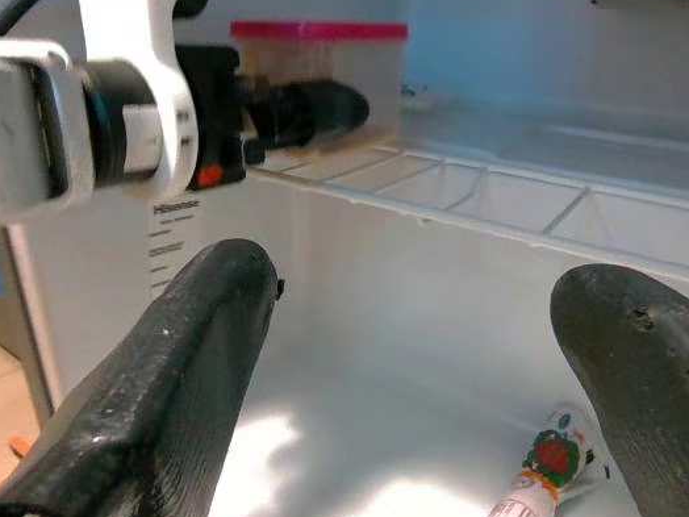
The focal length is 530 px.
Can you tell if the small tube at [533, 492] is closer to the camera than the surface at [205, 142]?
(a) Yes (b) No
(b)
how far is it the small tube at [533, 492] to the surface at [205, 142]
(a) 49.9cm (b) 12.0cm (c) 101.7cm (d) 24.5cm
(d)
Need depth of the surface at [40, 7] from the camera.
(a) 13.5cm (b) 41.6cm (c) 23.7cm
(c)
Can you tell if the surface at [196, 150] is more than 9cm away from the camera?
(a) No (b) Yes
(b)
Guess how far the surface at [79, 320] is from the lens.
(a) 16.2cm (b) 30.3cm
(b)
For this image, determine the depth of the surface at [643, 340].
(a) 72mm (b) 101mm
(a)
